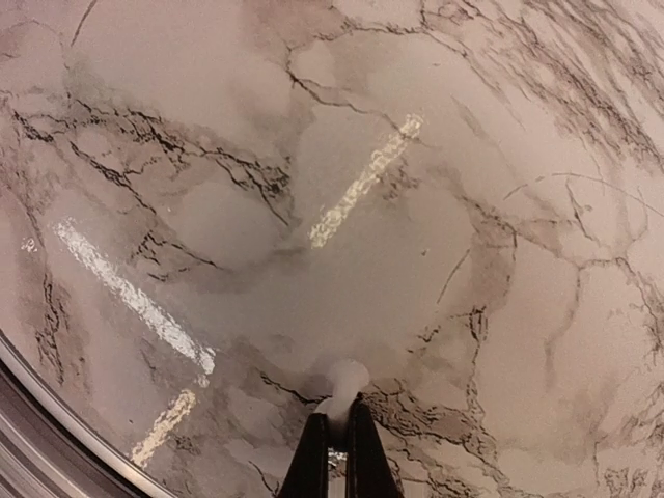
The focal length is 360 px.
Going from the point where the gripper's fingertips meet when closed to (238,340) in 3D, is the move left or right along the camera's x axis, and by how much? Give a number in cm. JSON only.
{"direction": "left", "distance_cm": 3.0}

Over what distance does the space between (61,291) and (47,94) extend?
8.0 centimetres

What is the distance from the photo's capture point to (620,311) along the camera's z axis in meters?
0.13

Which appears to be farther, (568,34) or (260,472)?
(568,34)

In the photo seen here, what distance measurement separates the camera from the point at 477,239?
4.90 inches

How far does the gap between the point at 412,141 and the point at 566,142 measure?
7.9 cm

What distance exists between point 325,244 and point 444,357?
6.0 centimetres

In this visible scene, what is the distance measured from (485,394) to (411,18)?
155mm

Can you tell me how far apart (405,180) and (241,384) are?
9.1 centimetres

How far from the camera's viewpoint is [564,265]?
12.9 cm

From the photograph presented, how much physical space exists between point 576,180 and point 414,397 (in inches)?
4.61

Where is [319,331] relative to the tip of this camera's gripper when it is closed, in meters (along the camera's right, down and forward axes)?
(-0.003, -0.023, 0.024)

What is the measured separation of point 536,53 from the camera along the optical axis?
0.13m

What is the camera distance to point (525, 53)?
0.13 meters

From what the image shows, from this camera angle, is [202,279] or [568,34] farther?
[568,34]

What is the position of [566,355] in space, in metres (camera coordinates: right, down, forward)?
(0.108, 0.048, 0.129)

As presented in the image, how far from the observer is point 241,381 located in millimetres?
114

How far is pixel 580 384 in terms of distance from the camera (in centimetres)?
13.0

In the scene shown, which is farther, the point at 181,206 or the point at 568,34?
the point at 568,34

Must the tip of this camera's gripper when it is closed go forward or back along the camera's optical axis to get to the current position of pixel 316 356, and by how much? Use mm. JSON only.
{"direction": "forward", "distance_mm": 24}

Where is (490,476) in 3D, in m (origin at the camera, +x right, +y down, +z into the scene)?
(0.073, 0.101, 0.124)

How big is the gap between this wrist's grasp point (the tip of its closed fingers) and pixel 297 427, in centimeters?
2.8

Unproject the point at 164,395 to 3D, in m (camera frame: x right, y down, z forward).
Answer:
(-0.056, 0.053, 0.111)

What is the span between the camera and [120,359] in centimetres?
11.0

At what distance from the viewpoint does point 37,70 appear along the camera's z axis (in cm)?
10.7
